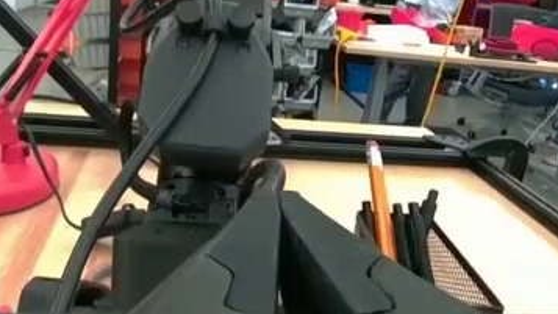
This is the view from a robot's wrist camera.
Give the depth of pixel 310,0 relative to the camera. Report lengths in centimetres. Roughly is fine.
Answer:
221 centimetres.
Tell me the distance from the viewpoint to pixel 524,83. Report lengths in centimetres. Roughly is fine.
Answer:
346 centimetres.
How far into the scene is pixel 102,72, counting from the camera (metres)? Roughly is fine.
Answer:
2.77 metres.
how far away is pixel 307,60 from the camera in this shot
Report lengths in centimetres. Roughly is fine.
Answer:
228 centimetres.
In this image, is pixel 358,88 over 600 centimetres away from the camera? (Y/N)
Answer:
N.
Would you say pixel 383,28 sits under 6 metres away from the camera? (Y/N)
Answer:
Y.
